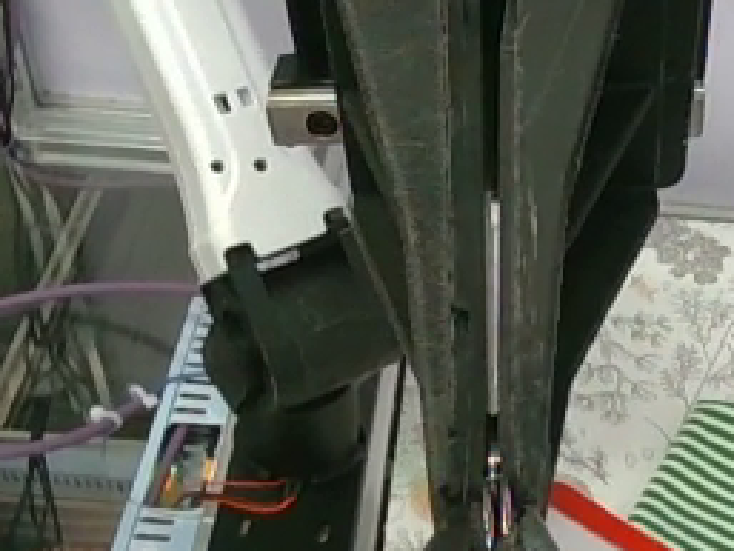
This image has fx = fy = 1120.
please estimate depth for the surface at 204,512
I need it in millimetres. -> 579 mm
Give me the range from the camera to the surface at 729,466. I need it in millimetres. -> 580 mm
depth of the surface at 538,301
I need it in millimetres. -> 144 mm
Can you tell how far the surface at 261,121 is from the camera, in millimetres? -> 498 mm
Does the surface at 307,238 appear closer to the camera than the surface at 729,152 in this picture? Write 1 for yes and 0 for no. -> 1
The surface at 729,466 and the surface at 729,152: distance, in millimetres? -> 303 mm
